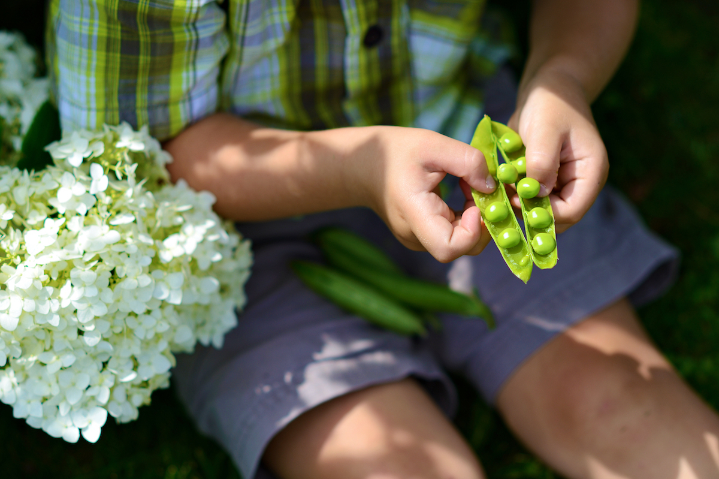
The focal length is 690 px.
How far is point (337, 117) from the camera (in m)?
0.403
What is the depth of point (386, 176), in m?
0.301
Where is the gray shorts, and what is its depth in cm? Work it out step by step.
Location: (363, 354)
Opposite edges: (177, 382), (676, 253)
Size in the image = √((676 − 177)² + (382 − 253)²) = 515 px
Real size ≈ 30.0 cm
Depth = focal length × real size ÷ size in the image = 690 × 30.0 ÷ 515 = 40.2 cm
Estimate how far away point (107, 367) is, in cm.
30.6
